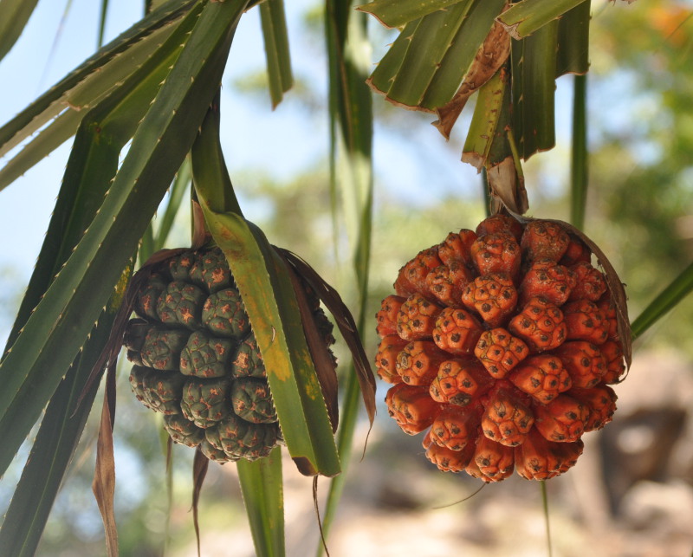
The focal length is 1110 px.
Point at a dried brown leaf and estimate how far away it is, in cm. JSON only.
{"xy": [317, 346], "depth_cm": 78.6}
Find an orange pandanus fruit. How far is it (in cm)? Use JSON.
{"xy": [503, 348], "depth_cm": 79.0}
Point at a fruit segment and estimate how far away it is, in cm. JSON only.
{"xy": [507, 417], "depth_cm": 78.9}
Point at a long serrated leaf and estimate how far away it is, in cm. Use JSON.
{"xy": [267, 310], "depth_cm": 72.6}
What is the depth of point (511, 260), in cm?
81.3
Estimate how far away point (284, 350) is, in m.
0.718
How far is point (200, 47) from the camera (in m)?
0.741
